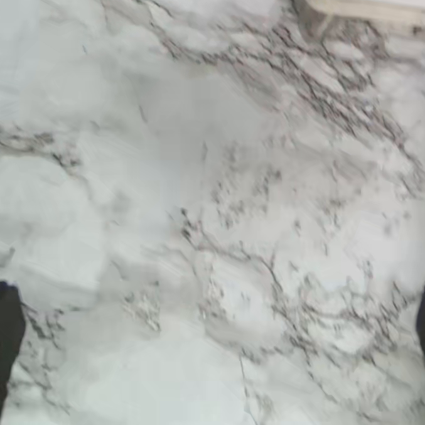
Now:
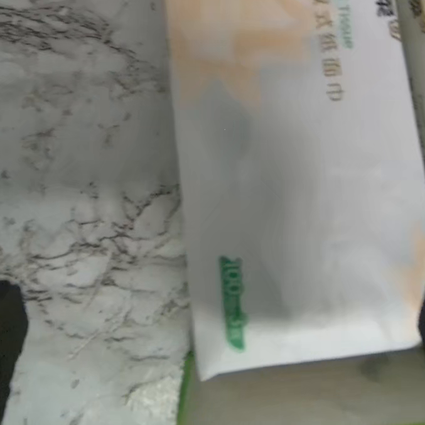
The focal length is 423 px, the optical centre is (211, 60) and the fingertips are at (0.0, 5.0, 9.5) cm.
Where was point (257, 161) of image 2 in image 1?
out of view
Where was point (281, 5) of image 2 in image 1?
out of view
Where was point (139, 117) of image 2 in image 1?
[416, 220]
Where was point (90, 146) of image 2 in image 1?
[372, 228]
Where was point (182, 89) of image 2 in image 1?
out of view
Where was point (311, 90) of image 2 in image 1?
out of view
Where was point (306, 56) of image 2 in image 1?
out of view
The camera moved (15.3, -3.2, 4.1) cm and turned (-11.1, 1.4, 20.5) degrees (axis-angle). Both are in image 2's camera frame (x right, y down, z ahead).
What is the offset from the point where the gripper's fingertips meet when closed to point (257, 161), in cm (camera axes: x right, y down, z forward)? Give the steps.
Match in image 1: out of view, so can't triangulate
Depth ≈ 14.1 cm
Right of the camera ≈ 1.5 cm
Down from the camera ≈ 3.1 cm
Offset = (right, down, depth) - fingertips = (1.5, 3.1, 14.1) - (0.0, 5.0, 9.5) = (1.5, -1.9, 4.6) cm
Would the fingertips close on that exact spot? no
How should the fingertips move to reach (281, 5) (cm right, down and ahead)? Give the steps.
Match in image 1: out of view, so can't triangulate
Depth ≈ 15.0 cm
Right of the camera ≈ 2.5 cm
Down from the camera ≈ -1.8 cm
Offset = (right, down, depth) - fingertips = (2.5, -1.8, 15.0) - (0.0, 5.0, 9.5) = (2.5, -6.8, 5.5) cm
Would the fingertips close on that exact spot? no
